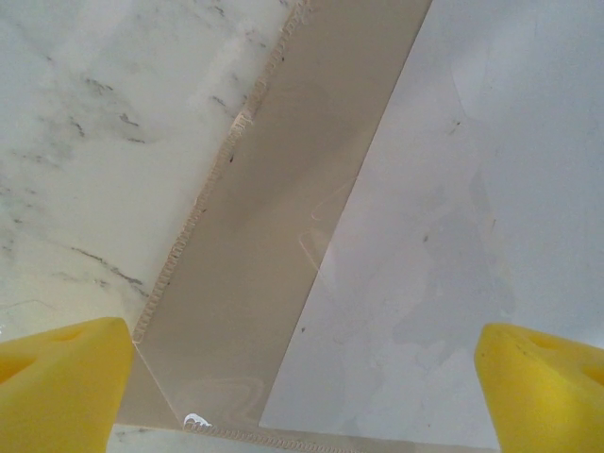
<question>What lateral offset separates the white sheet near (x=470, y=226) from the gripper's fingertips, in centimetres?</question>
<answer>right by 6.7cm</answer>
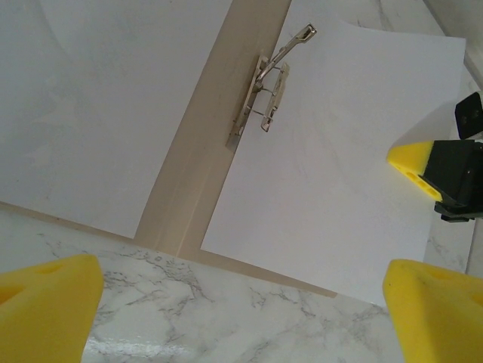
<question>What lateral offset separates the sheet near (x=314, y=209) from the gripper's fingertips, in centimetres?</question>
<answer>right by 7.4cm</answer>
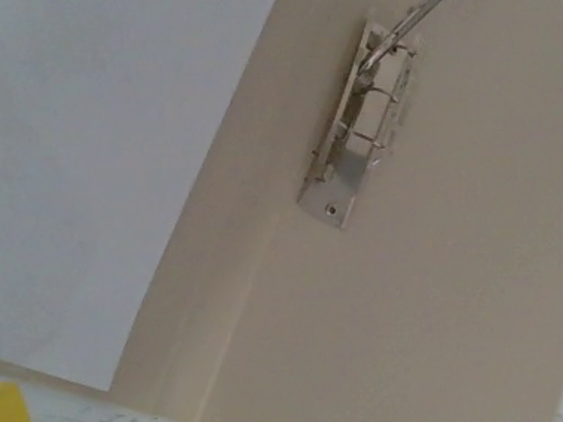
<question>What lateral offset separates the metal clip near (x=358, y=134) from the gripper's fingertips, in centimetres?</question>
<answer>right by 2.3cm</answer>
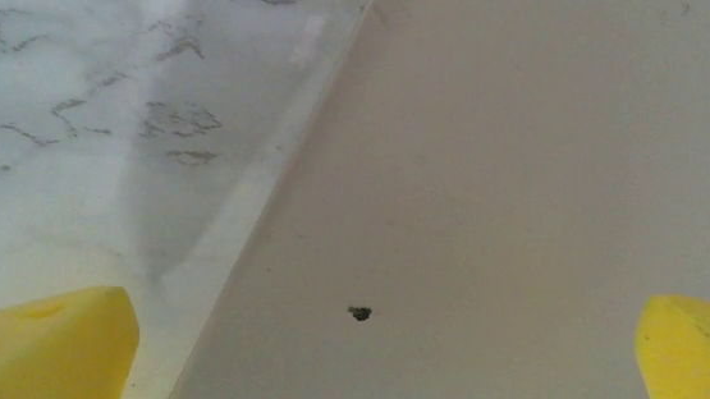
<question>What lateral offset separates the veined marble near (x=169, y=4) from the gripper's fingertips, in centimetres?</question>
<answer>left by 4.1cm</answer>
